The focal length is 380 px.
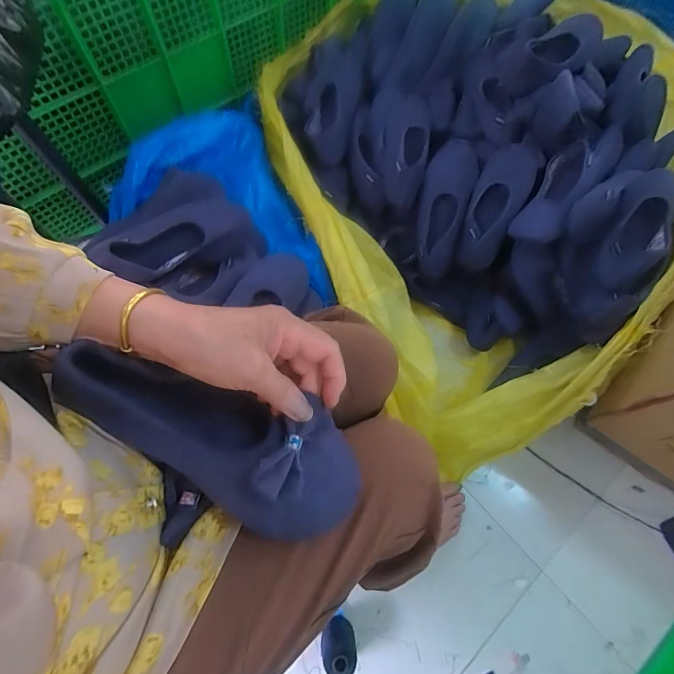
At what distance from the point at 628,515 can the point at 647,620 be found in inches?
6.70

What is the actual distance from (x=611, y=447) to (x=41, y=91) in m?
1.32

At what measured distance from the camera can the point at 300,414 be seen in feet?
0.94

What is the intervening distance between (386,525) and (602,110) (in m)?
1.04

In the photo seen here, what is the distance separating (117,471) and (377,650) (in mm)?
636

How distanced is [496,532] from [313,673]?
410 mm

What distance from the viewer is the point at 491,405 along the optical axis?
0.70 m

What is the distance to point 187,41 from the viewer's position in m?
0.81

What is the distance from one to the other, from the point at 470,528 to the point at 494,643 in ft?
0.60

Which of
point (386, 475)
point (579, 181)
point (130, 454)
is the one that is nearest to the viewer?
point (130, 454)

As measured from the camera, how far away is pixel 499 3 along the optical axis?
1046mm

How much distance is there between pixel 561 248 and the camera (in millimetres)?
729

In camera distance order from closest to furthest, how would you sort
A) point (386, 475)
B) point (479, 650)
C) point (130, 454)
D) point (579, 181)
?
point (130, 454)
point (386, 475)
point (479, 650)
point (579, 181)

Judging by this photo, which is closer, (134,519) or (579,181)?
(134,519)

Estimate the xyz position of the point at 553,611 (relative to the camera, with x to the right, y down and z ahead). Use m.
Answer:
(0.393, 0.497, 0.690)

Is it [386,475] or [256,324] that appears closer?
[256,324]

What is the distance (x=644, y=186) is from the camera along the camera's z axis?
73.3cm

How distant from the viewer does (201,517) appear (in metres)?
0.31

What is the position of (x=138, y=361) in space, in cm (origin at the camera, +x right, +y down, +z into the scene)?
(-14.7, 1.8, 28.3)

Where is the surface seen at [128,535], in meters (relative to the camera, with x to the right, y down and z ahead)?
(-0.145, 0.138, 0.264)

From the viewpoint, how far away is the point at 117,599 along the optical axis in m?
0.25

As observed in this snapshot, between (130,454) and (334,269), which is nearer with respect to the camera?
(130,454)

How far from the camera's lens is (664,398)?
59.6cm
